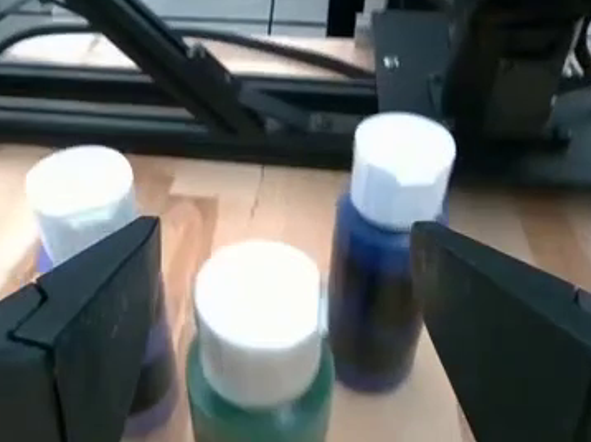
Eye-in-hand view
Does the white cap at pixel (258,284) have a width larger than 1 centimetre? Yes or no? -> Yes.
